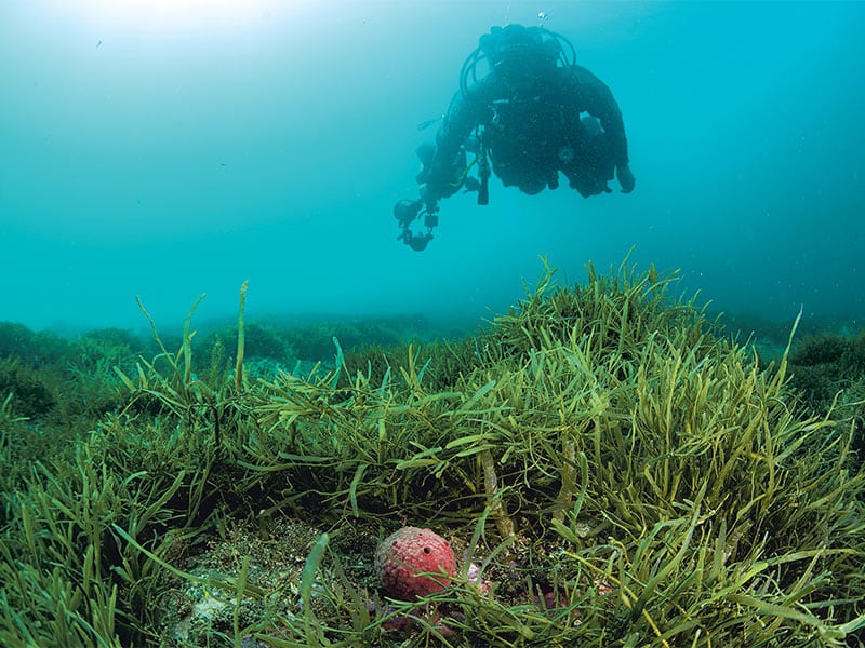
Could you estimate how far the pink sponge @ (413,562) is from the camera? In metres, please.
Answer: ~0.601 metres
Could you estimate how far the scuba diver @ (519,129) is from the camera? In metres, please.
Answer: ~2.279 metres
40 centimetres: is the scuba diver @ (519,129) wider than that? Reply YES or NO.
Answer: YES
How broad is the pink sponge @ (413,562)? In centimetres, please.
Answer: ~7.9 centimetres
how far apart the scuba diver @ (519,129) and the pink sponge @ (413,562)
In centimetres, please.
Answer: ~197.0 centimetres
